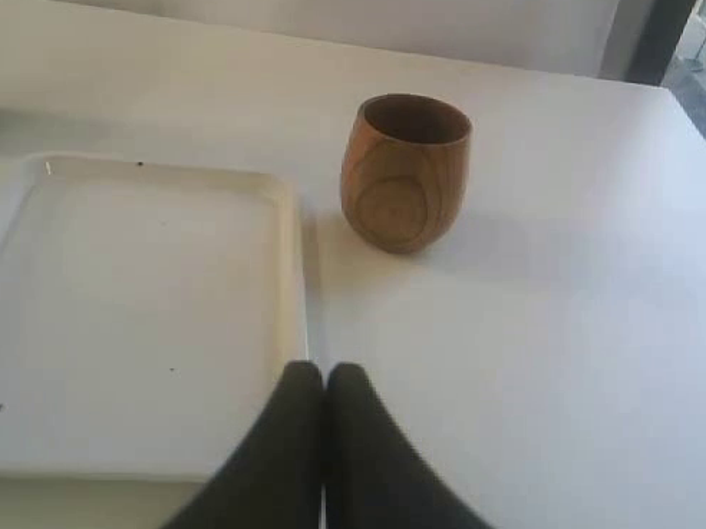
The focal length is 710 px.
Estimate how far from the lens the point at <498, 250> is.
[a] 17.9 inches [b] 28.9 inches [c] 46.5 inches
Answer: a
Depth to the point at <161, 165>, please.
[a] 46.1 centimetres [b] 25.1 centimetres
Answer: a
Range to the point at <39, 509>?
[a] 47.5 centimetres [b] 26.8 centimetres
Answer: b
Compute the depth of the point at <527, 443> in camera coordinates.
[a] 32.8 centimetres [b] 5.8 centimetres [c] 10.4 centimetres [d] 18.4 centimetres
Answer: a
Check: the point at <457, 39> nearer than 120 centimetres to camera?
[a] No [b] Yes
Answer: b
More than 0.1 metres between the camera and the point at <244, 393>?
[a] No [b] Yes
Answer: b
